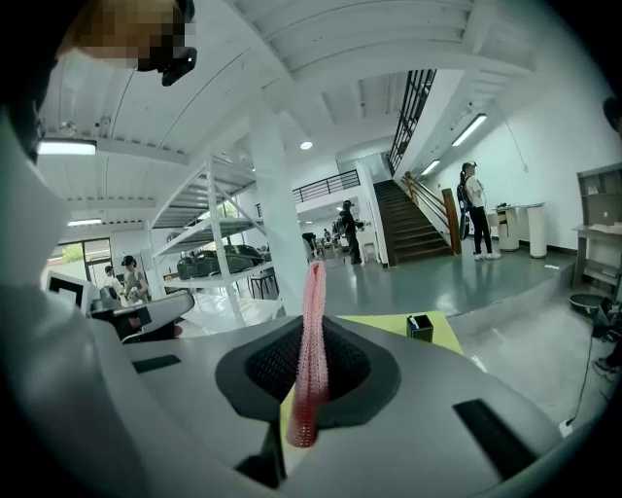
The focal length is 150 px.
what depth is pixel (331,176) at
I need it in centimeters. About 651.8 cm.
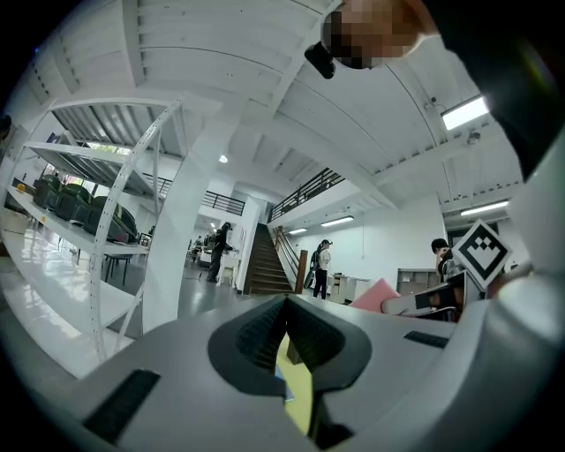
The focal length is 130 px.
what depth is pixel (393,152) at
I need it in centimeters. About 149.2 cm.
